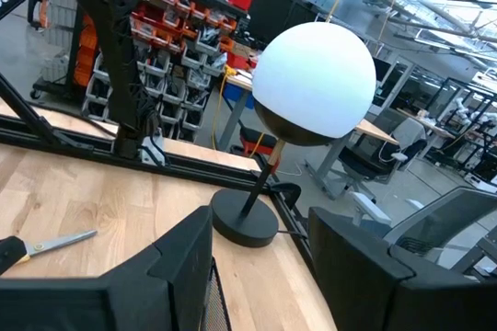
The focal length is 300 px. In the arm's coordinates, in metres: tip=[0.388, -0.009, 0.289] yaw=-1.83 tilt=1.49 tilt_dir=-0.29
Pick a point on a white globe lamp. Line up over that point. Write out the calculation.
White globe lamp: at (313, 84)
Going straight down, the gripper lands: below the picture
Gap right in the picture ≈ 0.109 m
Gap up in the picture ≈ 0.352 m
Picture right, in the arm's axes = (cos(yaw), sin(yaw)) = (cos(-1.83), sin(-1.83)) = (-0.256, -0.967)
Picture up, in the arm's axes = (-sin(yaw), cos(yaw)) = (0.967, -0.256)
Move = gap right × picture right + gap up × picture up = 0.109 × (-0.256, -0.967) + 0.352 × (0.967, -0.256) = (0.312, -0.196) m
New position = tip + move = (0.388, -0.009) + (0.312, -0.196) = (0.700, -0.205) m
Length of the move = √(0.312² + (-0.196)²) = 0.368 m
Lined up before moving (within 0.02 m)? 0.368 ≥ 0.02, so no
